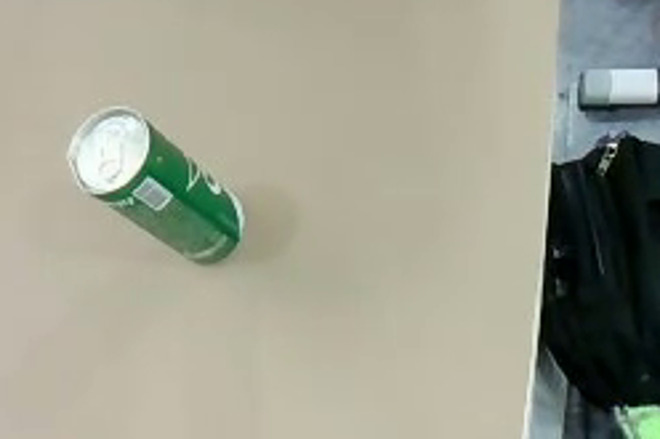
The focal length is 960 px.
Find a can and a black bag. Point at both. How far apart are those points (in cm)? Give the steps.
Can: pixel (126, 160), depth ≈ 52.2 cm
Black bag: pixel (653, 325), depth ≈ 105.1 cm
Gap across the image ≈ 50.7 cm
Depth gap = 105.1 − 52.2 = 52.9 cm
Total distance = √(gap across the image² + depth gap²) = √(50.7² + 52.9²) = 73.3 cm
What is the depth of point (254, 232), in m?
0.631
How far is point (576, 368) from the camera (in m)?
1.117
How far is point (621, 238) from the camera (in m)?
1.087
